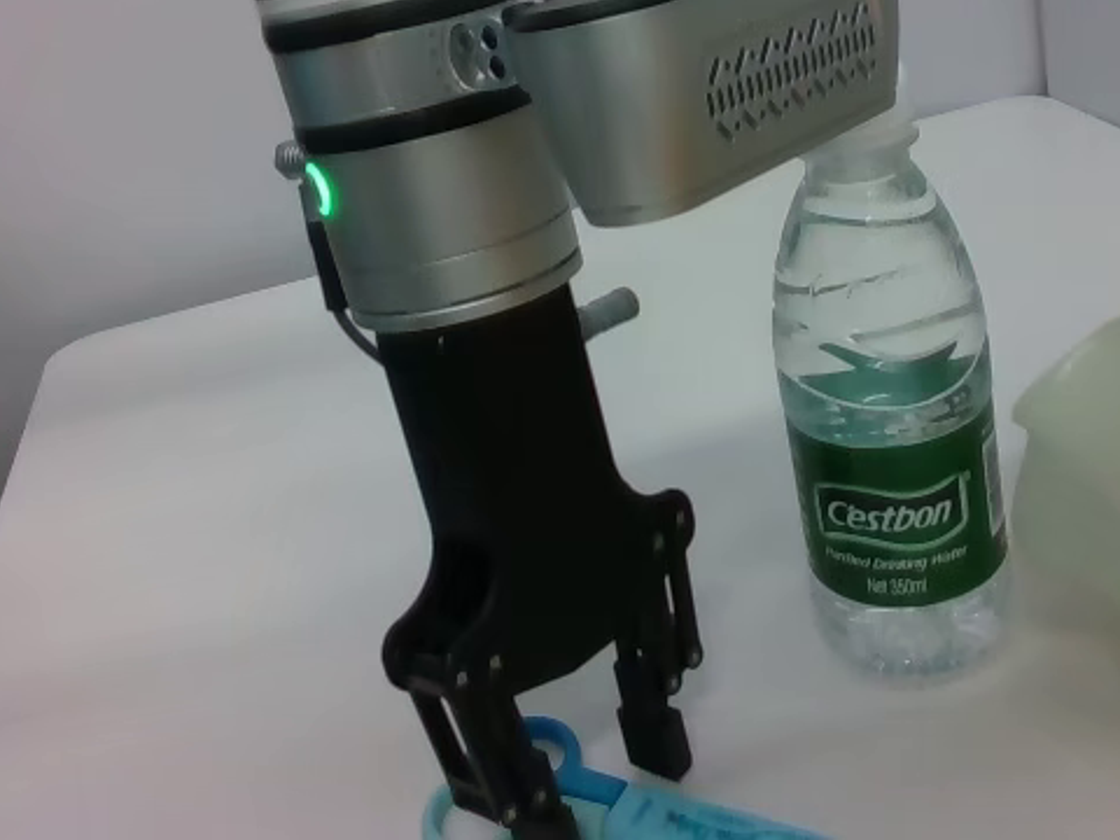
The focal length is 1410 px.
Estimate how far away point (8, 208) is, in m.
0.763
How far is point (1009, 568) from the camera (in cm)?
41.8
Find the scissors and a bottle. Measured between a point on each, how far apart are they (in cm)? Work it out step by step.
Scissors: at (600, 794), depth ≈ 38.3 cm
Bottle: at (880, 320), depth ≈ 37.0 cm
Difference across the image ≈ 14.8 cm
Depth difference = 38.3 - 37.0 = 1.3 cm
Distance = √(difference across the image² + depth difference²) = √(14.8² + 1.3²) = 14.9 cm
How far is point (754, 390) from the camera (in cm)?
58.9
